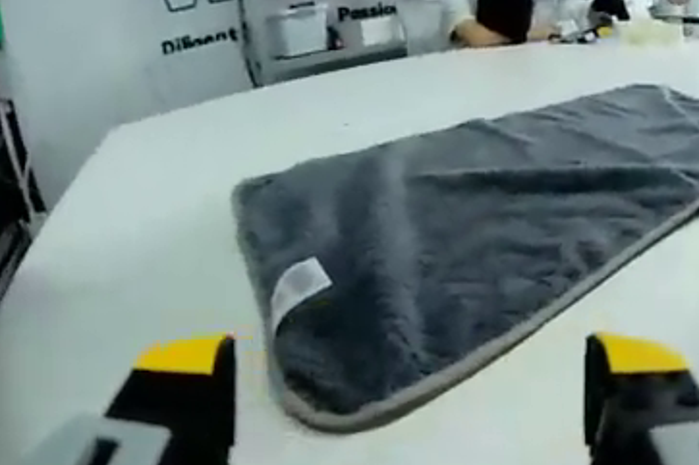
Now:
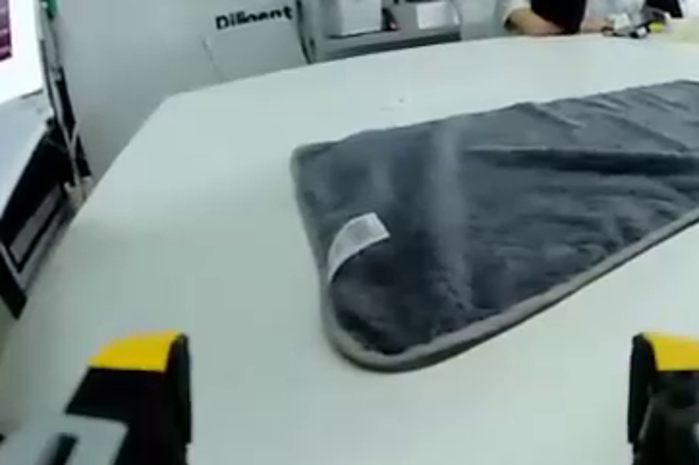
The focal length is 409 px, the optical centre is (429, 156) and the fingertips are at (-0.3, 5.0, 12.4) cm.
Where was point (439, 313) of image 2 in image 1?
[392, 366]
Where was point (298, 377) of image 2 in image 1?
[249, 441]
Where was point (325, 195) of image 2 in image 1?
[267, 236]
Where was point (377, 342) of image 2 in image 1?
[328, 401]
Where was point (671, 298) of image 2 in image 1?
[642, 323]
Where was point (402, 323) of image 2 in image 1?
[353, 379]
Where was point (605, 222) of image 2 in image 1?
[566, 249]
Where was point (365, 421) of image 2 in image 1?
out of view
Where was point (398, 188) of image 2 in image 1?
[343, 224]
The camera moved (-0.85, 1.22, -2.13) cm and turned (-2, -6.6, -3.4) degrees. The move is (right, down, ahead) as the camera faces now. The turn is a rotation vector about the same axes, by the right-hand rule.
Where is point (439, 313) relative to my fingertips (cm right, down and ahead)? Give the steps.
Same point in image 1: (392, 366)
Lens distortion: too large to triangulate
Depth ~ 21.1 cm
Right of the camera ~ 0.5 cm
Down from the camera ~ 8.6 cm
Offset = (right, down, depth) - fingertips = (0.5, 8.6, 21.1) - (-0.3, 5.0, 12.4) = (0.8, 3.6, 8.7) cm
If I closed now, would that point be between the fingertips? no
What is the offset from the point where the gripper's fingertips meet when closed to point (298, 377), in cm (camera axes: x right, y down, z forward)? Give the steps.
Same point in image 1: (249, 441)
Lens distortion: too large to triangulate
Depth ~ 18.1 cm
Right of the camera ~ -6.8 cm
Down from the camera ~ 11.4 cm
Offset = (right, down, depth) - fingertips = (-6.8, 11.4, 18.1) - (-0.3, 5.0, 12.4) = (-6.5, 6.4, 5.7) cm
If I closed now, would that point be between the fingertips? no
